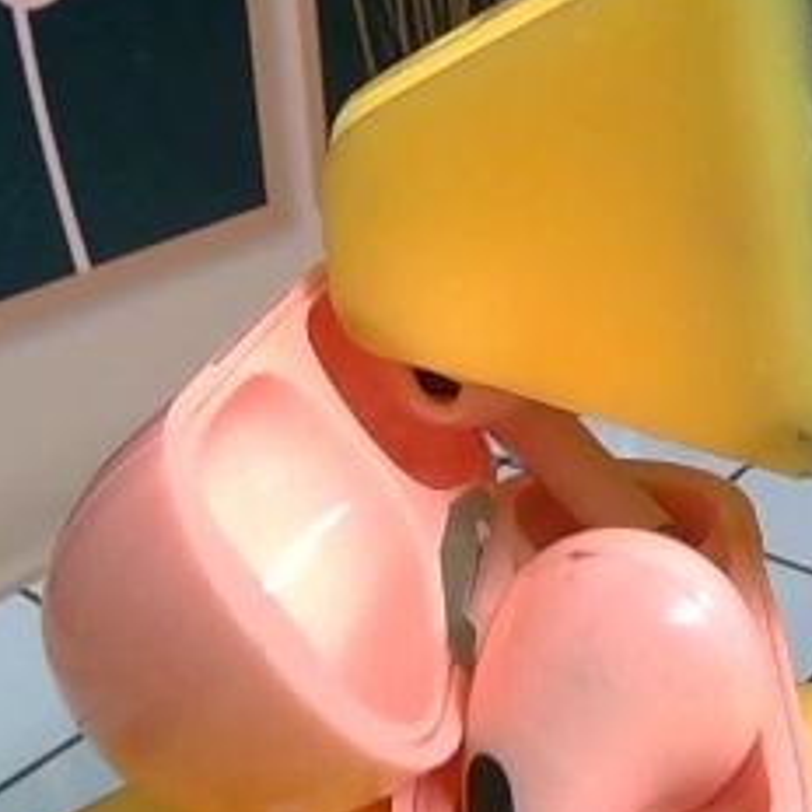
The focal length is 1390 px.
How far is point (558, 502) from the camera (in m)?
0.097
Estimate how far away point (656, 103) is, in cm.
7.9
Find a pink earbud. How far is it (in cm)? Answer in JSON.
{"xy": [614, 719], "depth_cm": 6.6}
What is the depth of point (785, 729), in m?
0.071
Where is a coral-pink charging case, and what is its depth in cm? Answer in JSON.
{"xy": [246, 603], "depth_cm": 6.0}
